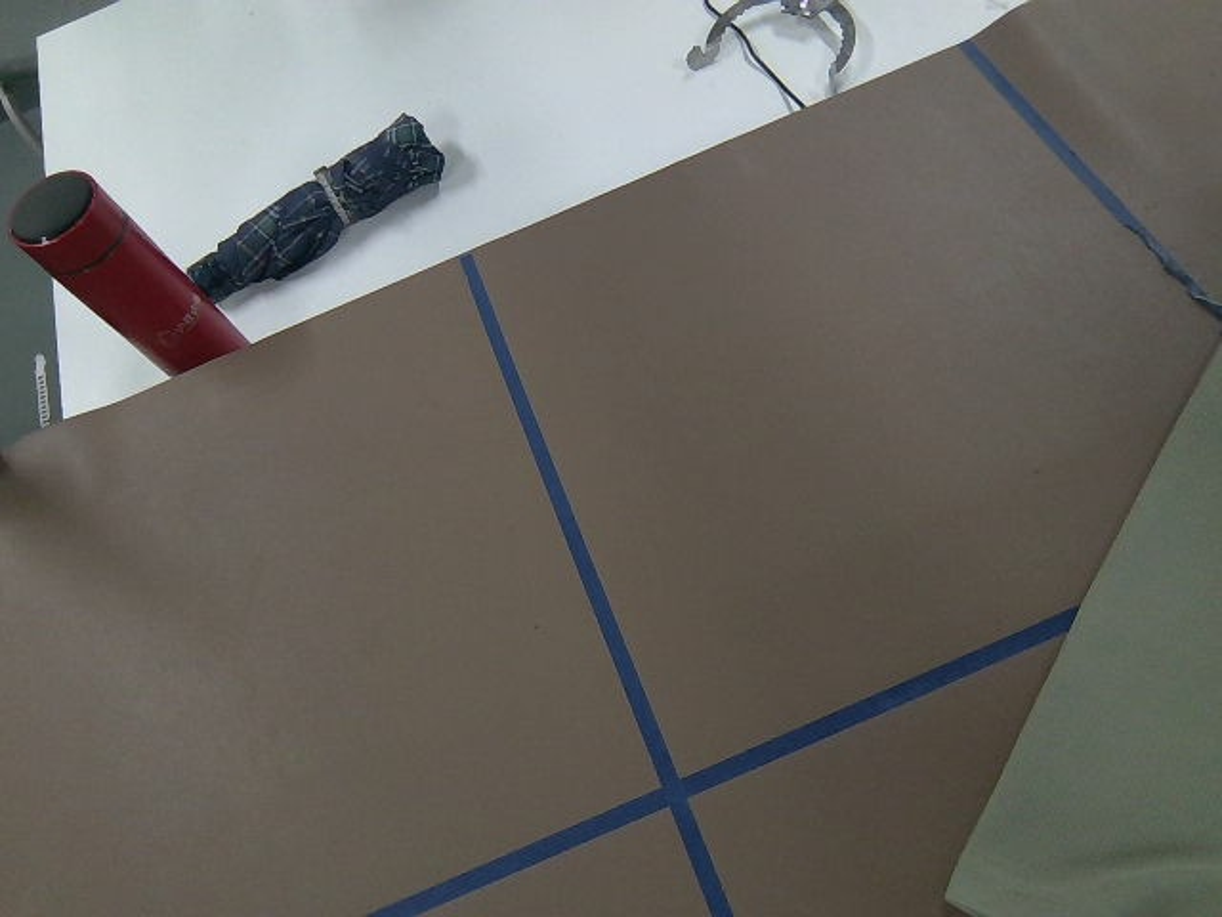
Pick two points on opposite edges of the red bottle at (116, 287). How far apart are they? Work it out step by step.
Physical size ≈ 5.9 cm
Endpoints: (94, 310), (157, 249)
Apparent size = √((157 - 94)² + (310 - 249)²) = 88 px
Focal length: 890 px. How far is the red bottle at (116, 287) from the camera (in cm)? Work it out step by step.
Depth = focal length · physical size / apparent size = 890 · 5.9 / 88 = 59.7 cm
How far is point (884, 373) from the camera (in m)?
0.550
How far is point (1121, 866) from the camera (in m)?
0.416
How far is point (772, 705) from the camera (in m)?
0.476
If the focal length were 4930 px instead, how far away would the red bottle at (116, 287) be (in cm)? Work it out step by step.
Depth = focal length · physical size / apparent size = 4930 · 5.9 / 88 = 330.5 cm
